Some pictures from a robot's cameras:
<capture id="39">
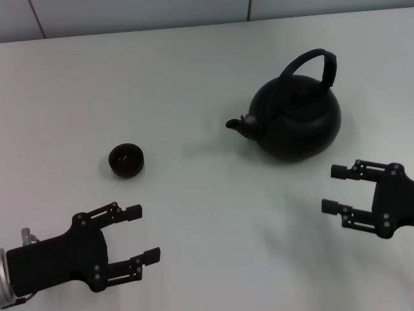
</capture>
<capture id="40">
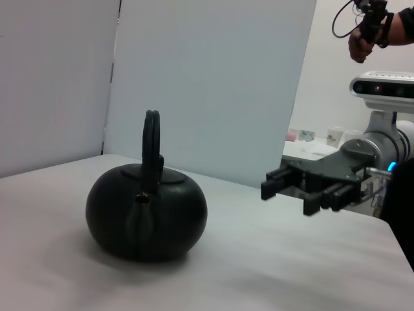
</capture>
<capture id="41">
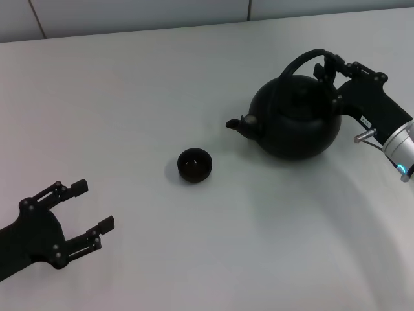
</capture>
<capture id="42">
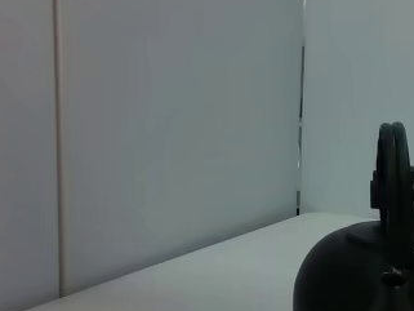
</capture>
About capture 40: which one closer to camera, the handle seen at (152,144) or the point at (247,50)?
the handle seen at (152,144)

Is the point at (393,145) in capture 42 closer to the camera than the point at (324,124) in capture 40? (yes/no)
yes

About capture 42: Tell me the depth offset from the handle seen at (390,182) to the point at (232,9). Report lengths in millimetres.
371 millimetres

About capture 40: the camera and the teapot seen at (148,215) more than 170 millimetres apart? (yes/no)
yes

